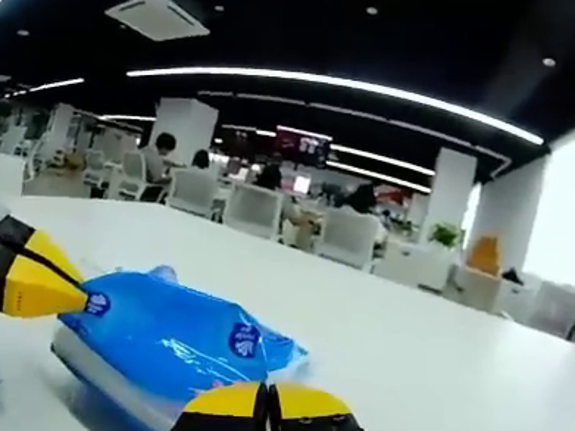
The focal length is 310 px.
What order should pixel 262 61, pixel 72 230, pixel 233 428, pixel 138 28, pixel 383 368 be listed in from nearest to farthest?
pixel 233 428 → pixel 383 368 → pixel 72 230 → pixel 138 28 → pixel 262 61

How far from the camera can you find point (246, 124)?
485.1cm

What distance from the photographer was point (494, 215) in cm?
434.2

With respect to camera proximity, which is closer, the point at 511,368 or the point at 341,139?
the point at 511,368

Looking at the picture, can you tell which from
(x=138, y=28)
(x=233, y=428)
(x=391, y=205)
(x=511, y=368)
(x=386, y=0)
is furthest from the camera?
(x=391, y=205)

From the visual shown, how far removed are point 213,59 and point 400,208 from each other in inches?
142.01

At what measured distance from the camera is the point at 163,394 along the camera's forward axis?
12.3 cm

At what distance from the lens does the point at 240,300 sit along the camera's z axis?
0.381m

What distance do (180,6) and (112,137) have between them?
2.823m

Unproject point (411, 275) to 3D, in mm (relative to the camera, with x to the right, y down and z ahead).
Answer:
(1277, 592, 3007)

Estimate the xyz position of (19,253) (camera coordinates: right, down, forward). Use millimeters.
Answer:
(-151, 18, 129)

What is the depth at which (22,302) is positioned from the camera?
0.113 meters

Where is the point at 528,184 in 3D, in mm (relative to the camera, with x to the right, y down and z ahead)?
(3490, -541, 3531)

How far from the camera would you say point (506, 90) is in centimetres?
278.3

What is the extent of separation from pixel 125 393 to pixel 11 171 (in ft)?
6.680

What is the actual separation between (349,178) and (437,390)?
4.740 metres

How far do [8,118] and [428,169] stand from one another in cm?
762.1

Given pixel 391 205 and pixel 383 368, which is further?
pixel 391 205

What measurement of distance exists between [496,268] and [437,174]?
230.9 cm

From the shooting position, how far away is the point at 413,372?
29.4cm

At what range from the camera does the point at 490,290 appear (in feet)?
8.289

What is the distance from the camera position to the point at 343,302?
19.78 inches

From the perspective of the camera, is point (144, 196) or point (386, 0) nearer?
point (386, 0)
